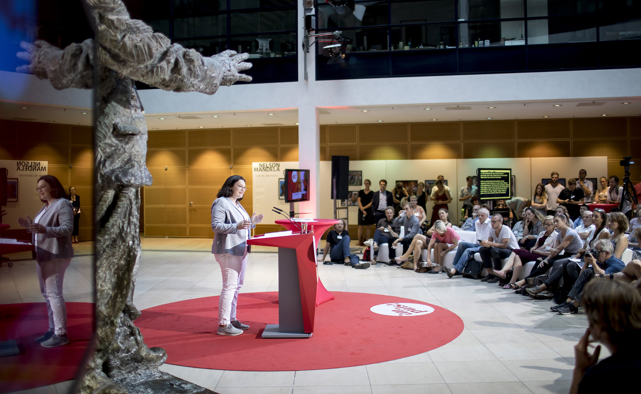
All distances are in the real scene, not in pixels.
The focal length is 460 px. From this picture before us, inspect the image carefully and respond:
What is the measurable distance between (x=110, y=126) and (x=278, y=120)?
10.4 m

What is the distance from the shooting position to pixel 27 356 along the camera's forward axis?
500 millimetres

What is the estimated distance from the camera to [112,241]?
7.78ft

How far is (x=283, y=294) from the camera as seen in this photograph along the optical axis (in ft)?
14.9

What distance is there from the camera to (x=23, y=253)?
0.57m

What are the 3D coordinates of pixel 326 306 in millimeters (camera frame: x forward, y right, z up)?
(5812, 72, -1399)

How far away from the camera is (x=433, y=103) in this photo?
9836 mm

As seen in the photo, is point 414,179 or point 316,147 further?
point 414,179

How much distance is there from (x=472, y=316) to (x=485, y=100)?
19.0 feet

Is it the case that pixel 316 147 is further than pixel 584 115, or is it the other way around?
pixel 584 115

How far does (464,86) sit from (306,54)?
3.42 meters

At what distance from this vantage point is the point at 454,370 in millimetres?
3621

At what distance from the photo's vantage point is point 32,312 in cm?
54

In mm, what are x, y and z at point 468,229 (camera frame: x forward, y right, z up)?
(9625, 3120, -678)

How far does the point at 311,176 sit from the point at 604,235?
557 centimetres

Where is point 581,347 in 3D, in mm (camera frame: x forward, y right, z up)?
(1575, 902, -520)

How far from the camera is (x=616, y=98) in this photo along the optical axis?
9.55m

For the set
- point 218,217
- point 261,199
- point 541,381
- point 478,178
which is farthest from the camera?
point 261,199

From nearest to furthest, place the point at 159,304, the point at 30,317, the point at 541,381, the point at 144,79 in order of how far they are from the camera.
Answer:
the point at 30,317
the point at 144,79
the point at 541,381
the point at 159,304

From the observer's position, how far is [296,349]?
4.16 metres

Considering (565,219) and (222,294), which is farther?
(565,219)

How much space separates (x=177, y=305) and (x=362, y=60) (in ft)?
21.7

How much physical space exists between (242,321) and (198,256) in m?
5.80
